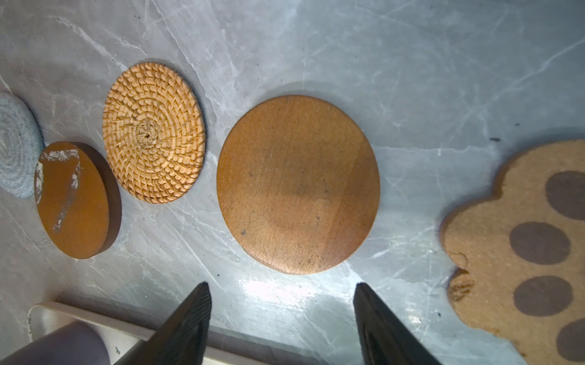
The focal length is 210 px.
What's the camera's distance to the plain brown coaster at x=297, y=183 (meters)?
About 0.133 meters.

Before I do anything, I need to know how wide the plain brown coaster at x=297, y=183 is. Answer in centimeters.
About 11.0 centimeters.

